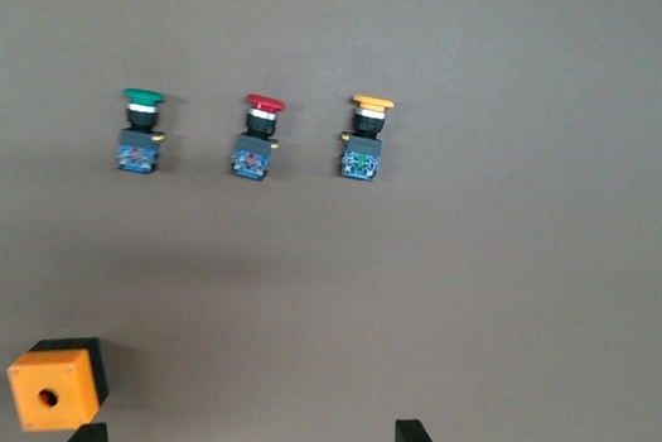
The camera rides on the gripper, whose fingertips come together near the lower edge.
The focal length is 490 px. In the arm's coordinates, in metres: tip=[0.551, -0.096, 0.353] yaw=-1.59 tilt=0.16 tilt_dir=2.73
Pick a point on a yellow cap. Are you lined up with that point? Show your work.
Yellow cap: at (375, 104)
Going straight down, the gripper lands at: (291, 219)
Offset right in the picture: about 0.081 m
Offset up in the picture: about 0.117 m
Picture right, in the arm's axes = (cos(yaw), sin(yaw)) = (cos(-1.59), sin(-1.59)) = (-0.019, -1.000)
Picture up, in the arm's axes = (-sin(yaw), cos(yaw)) = (1.000, -0.019)
Move = offset right * picture right + offset up * picture up = 0.081 * (-0.019, -1.000) + 0.117 * (1.000, -0.019) = (0.115, -0.083) m
Target = tip + move = (0.551, -0.096) + (0.115, -0.083) = (0.666, -0.179) m
Distance to move = sqrt(0.115^2 + (-0.083)^2) = 0.142 m
Lined up (within 0.02 m)? 0.142 >= 0.02, so no
